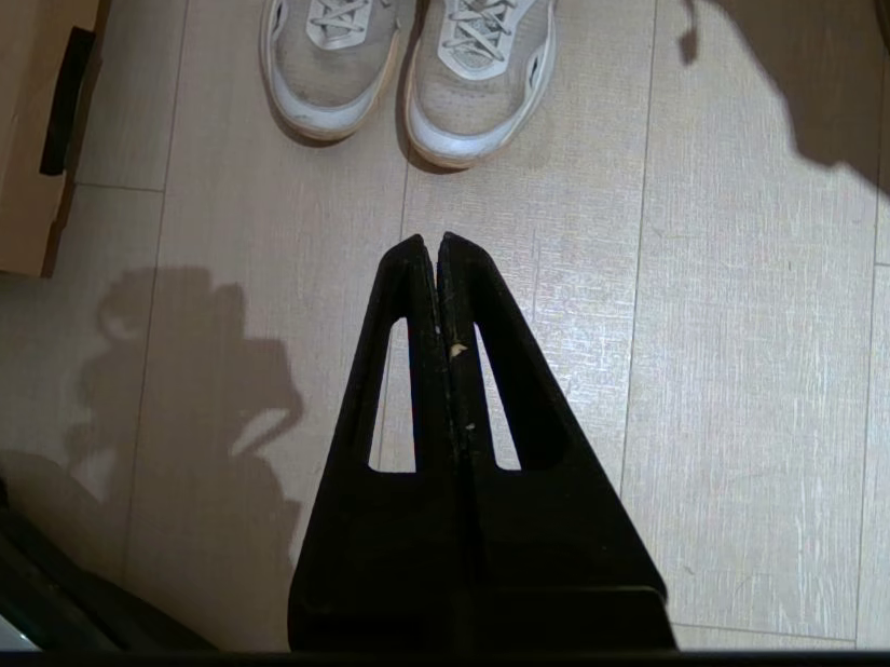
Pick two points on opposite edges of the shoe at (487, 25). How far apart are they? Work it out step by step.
Actual span ≈ 10.7 cm
Endpoints: (426, 17), (556, 34)
Span in pixels = √((556 − 426)² + (34 − 17)²) = 131 px
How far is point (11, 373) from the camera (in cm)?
59.0
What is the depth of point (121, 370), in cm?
59.0
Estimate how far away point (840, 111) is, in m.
0.596
